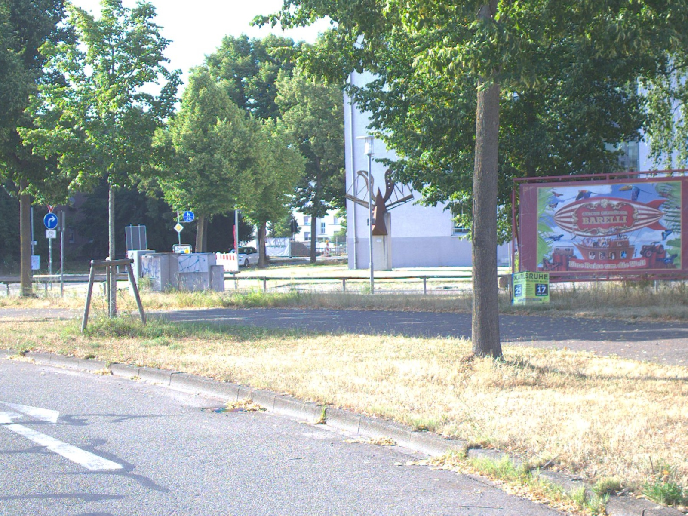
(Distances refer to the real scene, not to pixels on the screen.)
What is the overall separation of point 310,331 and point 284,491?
16108 mm

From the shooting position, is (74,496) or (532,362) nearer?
(74,496)

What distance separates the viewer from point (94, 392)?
16.3 metres

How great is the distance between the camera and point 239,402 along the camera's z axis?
14862mm

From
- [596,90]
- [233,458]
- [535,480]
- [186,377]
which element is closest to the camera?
[535,480]

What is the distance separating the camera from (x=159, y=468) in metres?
10.3

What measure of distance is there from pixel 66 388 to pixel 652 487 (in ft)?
32.6

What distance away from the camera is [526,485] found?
898 cm

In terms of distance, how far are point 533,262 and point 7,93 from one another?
36.8ft

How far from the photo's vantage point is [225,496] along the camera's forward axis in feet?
29.9

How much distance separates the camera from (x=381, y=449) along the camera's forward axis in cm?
1122

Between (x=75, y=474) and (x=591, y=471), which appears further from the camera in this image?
(x=75, y=474)

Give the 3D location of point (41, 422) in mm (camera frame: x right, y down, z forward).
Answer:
(-2739, 1481, 13347)

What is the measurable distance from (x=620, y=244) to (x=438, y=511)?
18.5 metres

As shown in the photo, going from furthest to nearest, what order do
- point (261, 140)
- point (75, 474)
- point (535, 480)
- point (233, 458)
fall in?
point (261, 140), point (233, 458), point (75, 474), point (535, 480)

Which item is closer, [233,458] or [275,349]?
[233,458]

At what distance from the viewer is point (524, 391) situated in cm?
1421

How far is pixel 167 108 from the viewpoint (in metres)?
23.3

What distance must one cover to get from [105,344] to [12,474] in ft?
41.7

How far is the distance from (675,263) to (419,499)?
58.7 ft

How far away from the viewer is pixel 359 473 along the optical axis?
9.95m

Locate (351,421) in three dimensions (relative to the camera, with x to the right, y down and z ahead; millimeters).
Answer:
(68, 1352, 12301)

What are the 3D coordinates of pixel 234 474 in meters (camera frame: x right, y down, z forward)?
(-0.74, 1.46, 10.05)
